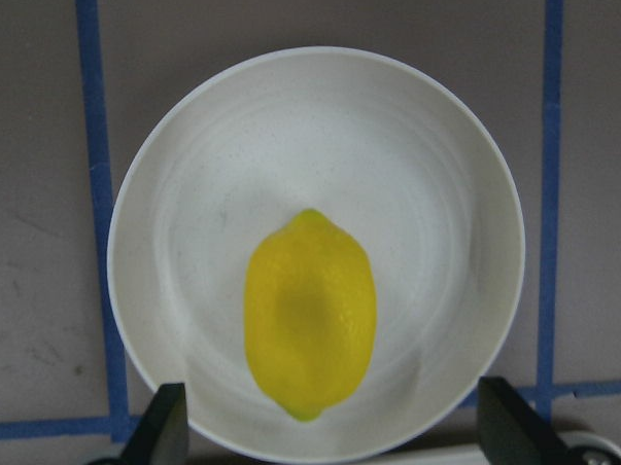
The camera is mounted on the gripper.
How much lateral travel brings the tool tip in line with the lemon near <310, 317>? Left: 0.2 in.
Quick check: fingertips to the lemon near <310, 317>, along the approach axis, how far? 1.2 in.
